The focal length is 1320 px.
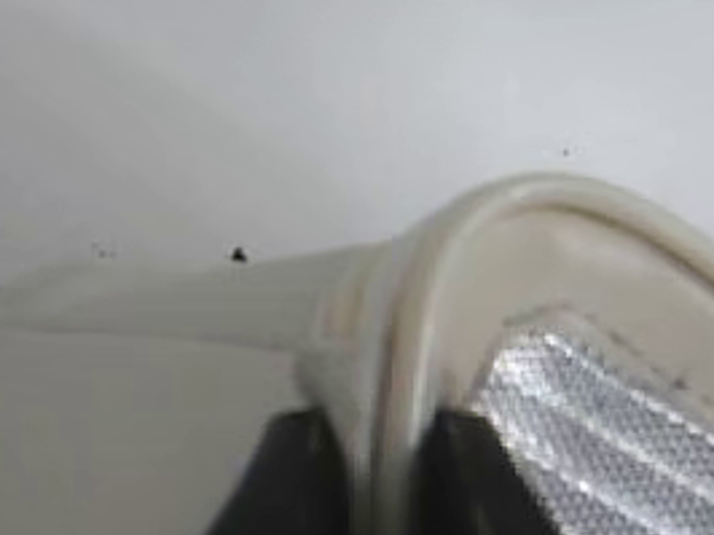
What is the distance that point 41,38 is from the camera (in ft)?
0.88

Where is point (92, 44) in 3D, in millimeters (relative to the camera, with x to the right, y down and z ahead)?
(-55, -47, 274)

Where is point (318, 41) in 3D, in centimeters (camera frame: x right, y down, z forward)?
(-0.9, -5.2, 30.1)

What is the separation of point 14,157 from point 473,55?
0.391 feet

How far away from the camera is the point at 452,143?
0.32m

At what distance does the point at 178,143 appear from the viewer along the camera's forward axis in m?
0.28

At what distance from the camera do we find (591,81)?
34.2cm

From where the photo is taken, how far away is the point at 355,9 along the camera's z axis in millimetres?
308

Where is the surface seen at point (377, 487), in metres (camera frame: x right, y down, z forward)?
(0.002, 0.018, 0.108)

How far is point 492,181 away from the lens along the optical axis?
320 mm

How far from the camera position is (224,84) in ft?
0.94

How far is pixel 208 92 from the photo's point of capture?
28.6 centimetres

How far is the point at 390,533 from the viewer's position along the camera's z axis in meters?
0.11
